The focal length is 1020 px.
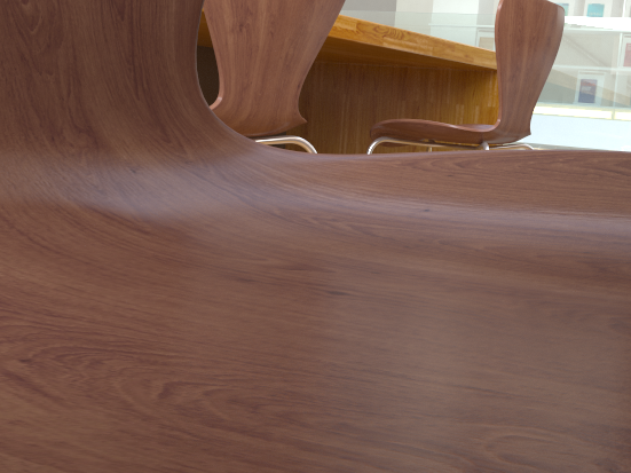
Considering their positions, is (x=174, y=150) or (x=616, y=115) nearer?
(x=174, y=150)

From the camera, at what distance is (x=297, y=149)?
10.6ft

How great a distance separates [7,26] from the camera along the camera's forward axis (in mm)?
295

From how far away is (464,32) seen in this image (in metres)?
3.02

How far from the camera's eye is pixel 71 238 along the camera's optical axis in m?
0.27

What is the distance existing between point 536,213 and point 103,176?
0.49ft

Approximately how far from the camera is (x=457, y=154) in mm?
405

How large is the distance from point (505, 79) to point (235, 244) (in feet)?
6.41

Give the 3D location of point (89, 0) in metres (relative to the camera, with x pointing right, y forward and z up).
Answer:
(-0.07, 0.32, 0.07)

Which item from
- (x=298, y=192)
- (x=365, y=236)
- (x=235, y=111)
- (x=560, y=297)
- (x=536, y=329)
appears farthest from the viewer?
(x=235, y=111)

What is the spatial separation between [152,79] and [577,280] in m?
0.15

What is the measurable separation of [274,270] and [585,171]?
6.3 inches

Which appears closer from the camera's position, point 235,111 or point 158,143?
point 158,143

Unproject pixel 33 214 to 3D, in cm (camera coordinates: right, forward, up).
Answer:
(-7, 28, 1)

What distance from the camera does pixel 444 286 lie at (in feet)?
0.87

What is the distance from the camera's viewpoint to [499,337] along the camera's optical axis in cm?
21

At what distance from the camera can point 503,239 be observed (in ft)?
1.10

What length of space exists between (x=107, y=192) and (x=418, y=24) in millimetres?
2883

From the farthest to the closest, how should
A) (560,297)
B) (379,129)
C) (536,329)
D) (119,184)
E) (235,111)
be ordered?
(379,129), (235,111), (119,184), (560,297), (536,329)

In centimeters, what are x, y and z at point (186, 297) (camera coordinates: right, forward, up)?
(-3, 23, -1)

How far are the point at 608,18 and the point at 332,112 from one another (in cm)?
88

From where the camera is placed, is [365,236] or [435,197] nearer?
[365,236]

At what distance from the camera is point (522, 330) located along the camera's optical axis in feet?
0.70
